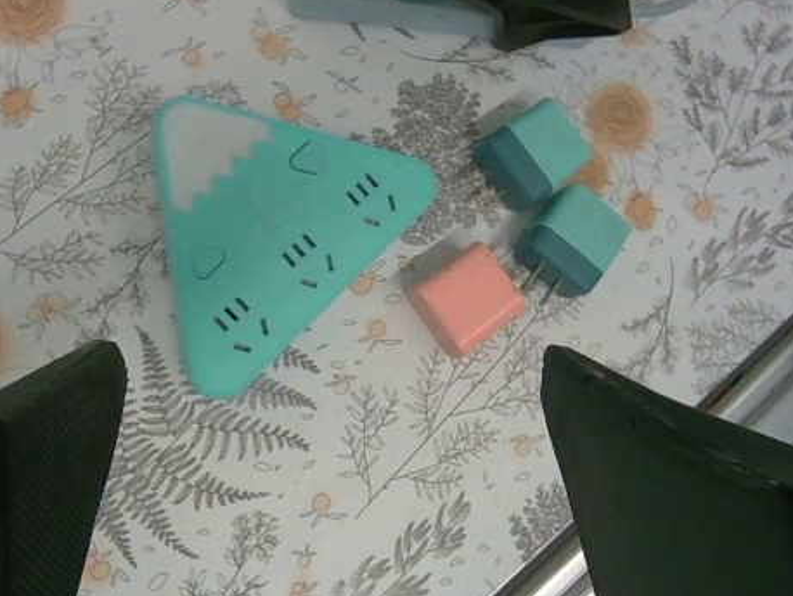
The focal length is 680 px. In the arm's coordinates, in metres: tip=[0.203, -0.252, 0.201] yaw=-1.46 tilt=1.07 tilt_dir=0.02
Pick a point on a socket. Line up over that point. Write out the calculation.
Socket: at (279, 210)
Spot straight below the gripper: (274, 385)
Gap right in the image ≈ -0.002 m
Gap up in the image ≈ 0.077 m
Image right, in the arm's axes = (cos(yaw), sin(yaw)) = (cos(-1.46), sin(-1.46)) = (0.111, -0.994)
Image up, in the arm's axes = (-sin(yaw), cos(yaw)) = (0.994, 0.111)
Move = gap right * image right + gap up * image up = -0.002 * (0.111, -0.994) + 0.077 * (0.994, 0.111) = (0.076, 0.011) m
Target = tip + move = (0.203, -0.252) + (0.076, 0.011) = (0.279, -0.241) m
Distance to move = sqrt(0.076^2 + 0.011^2) = 0.077 m
Lined up to begin with (within 0.02 m)? 0.077 >= 0.02, so no
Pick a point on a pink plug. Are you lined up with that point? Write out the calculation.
Pink plug: at (471, 297)
Spot straight below the gripper: (274, 385)
Gap right in the image ≈ 0.093 m
Gap up in the image ≈ 0.041 m
Image right, in the arm's axes = (cos(yaw), sin(yaw)) = (cos(-1.46), sin(-1.46)) = (0.111, -0.994)
Image up, in the arm's axes = (-sin(yaw), cos(yaw)) = (0.994, 0.111)
Move = gap right * image right + gap up * image up = 0.093 * (0.111, -0.994) + 0.041 * (0.994, 0.111) = (0.051, -0.088) m
Target = tip + move = (0.203, -0.252) + (0.051, -0.088) = (0.254, -0.340) m
Distance to move = sqrt(0.051^2 + (-0.088)^2) = 0.102 m
Lined up (within 0.02 m)? 0.102 >= 0.02, so no
